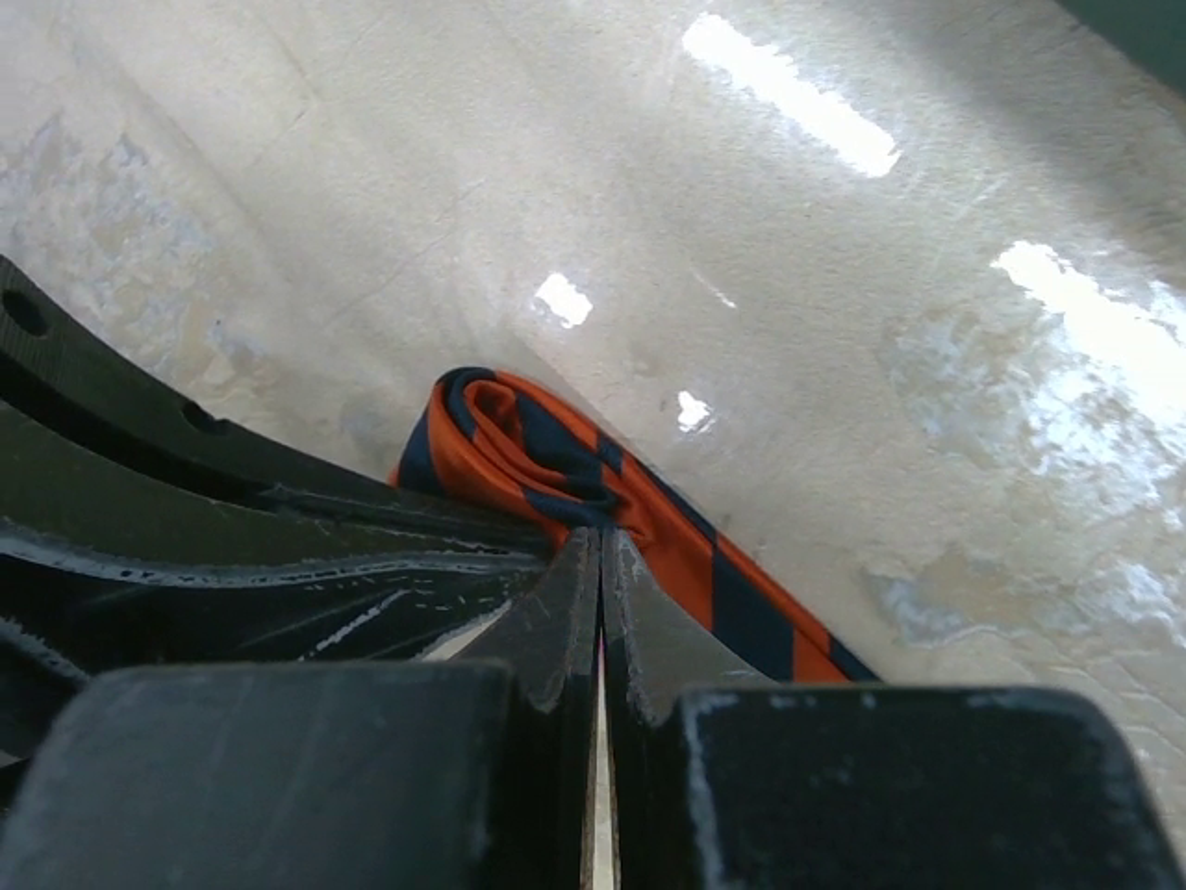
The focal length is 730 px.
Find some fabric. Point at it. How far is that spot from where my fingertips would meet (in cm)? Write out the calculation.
Where the fingertips would meet: pixel (600, 544), depth ≈ 14.9 cm
Fabric: pixel (495, 444), depth ≈ 17.0 cm
Forward = object depth - fingertip depth = 17.0 - 14.9 = 2.1 cm
Right of the fingertips ≈ -2.5 cm
Down from the fingertips ≈ -2.1 cm
Distance = sqrt(forward^2 + right^2 + down^2) = sqrt(2.1^2 + (-2.5)^2 + (-2.1)^2) = 3.9 cm
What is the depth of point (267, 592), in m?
0.125
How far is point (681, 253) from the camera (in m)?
0.175
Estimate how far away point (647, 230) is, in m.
0.178
